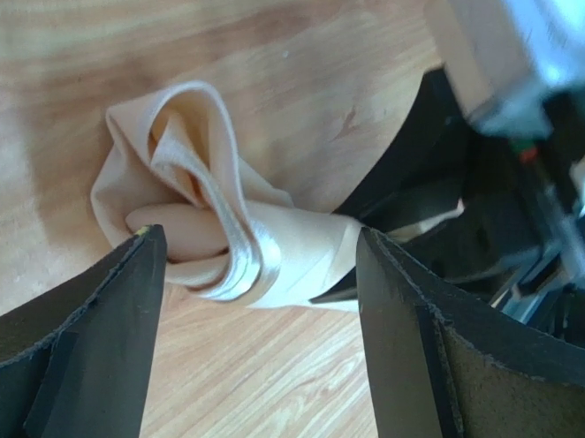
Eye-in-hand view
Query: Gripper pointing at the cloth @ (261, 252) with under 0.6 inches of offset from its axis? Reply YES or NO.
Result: NO
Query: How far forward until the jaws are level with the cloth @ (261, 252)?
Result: Approximately 2.0 centimeters
